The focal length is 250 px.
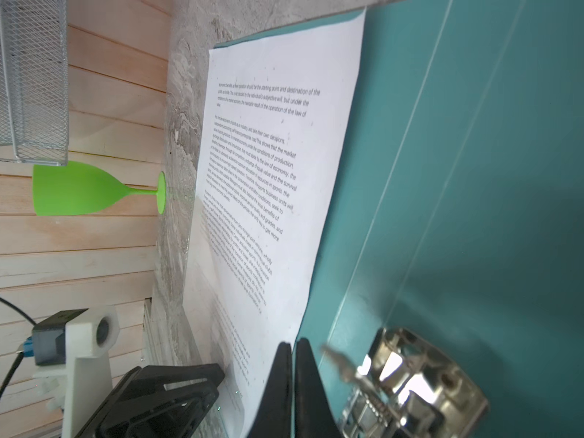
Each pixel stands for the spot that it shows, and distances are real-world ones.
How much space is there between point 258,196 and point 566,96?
5.84 inches

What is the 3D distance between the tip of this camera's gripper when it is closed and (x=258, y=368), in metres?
0.101

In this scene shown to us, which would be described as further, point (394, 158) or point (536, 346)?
point (394, 158)

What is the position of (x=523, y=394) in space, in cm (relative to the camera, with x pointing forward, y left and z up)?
(6.8, -6.3, -4.4)

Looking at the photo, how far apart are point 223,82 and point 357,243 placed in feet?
0.638

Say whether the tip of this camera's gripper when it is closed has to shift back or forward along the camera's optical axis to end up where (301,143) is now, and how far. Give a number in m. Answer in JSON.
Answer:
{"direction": "forward", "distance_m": 0.045}

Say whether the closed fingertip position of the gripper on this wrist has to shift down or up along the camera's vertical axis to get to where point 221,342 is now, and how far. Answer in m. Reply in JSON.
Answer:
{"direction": "down", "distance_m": 0.061}

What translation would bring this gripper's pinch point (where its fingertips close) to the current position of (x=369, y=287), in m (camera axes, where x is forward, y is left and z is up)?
(0.012, -0.036, 0.021)

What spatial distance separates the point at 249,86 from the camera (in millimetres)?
186

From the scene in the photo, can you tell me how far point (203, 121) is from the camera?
0.264 meters

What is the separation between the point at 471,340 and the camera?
7.8cm

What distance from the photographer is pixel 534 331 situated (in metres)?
0.067

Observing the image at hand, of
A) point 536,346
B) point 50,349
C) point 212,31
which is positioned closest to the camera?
point 536,346

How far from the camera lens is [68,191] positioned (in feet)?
1.145

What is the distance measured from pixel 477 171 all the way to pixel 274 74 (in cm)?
13.2

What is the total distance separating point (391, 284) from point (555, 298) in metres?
0.045

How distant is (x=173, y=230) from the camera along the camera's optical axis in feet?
1.255

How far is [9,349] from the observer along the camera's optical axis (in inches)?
19.26

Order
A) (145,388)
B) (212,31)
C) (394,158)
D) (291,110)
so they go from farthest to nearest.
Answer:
(212,31) > (145,388) > (291,110) > (394,158)

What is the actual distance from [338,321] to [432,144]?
8.3 centimetres

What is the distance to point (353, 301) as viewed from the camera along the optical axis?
113mm

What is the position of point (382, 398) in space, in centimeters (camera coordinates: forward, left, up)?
(9.2, -3.3, -6.2)

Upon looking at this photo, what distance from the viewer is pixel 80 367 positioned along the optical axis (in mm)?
187

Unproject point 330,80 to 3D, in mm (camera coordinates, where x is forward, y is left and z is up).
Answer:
(122, -19, 65)

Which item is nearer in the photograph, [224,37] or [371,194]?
[371,194]

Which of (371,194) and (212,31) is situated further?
(212,31)

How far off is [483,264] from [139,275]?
0.679m
